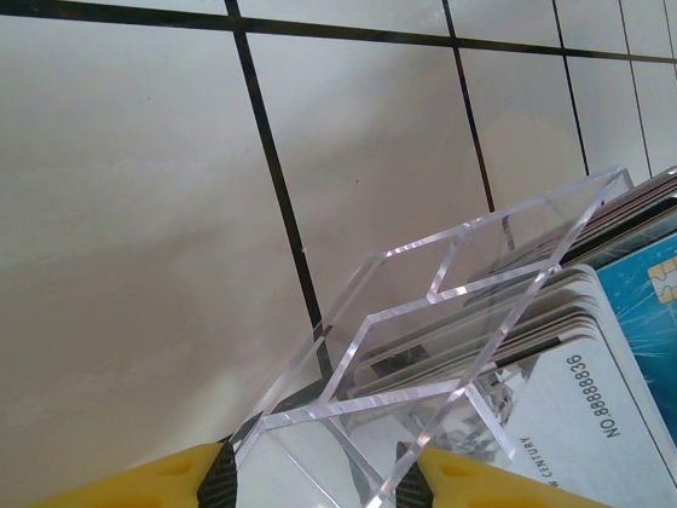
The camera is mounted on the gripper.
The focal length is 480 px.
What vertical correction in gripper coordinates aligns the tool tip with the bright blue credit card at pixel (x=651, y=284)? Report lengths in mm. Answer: up 29 mm
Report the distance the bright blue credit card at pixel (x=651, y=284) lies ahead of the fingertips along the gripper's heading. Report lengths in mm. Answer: roughly 23 mm
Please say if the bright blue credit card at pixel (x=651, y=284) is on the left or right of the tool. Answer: right
